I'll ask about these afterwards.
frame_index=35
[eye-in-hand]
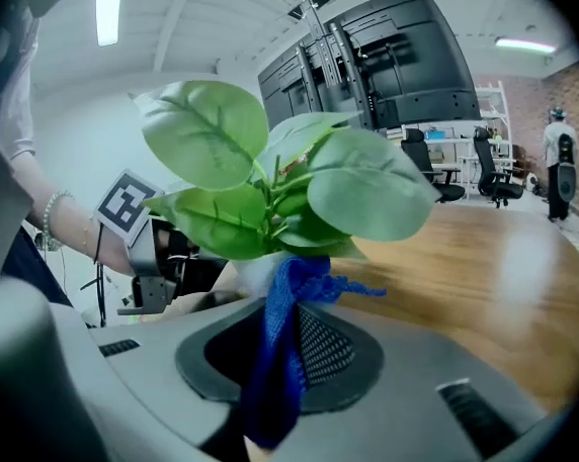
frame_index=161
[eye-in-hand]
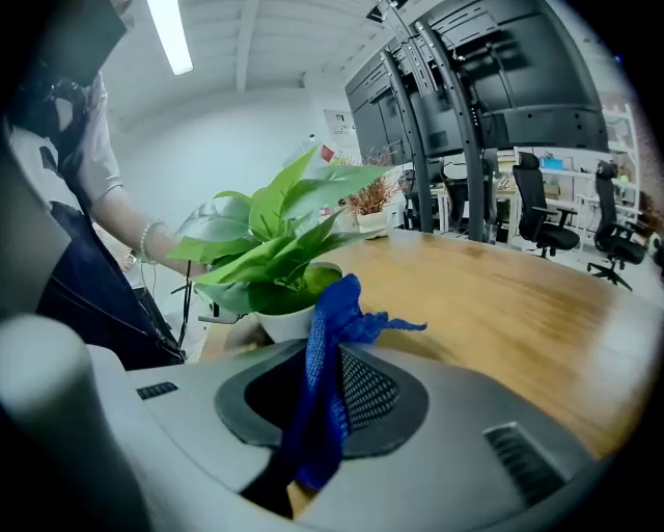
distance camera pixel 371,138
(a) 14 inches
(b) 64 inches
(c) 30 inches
(c)
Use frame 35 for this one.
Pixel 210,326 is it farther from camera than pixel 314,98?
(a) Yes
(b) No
(b)
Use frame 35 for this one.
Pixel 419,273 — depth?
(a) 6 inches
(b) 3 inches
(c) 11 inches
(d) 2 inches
(a)
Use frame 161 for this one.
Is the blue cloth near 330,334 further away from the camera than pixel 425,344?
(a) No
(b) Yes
(a)
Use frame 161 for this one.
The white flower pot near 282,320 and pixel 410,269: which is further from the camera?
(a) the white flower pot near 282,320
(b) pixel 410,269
(b)
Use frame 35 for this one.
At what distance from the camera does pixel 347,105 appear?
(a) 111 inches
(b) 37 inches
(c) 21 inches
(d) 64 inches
(c)
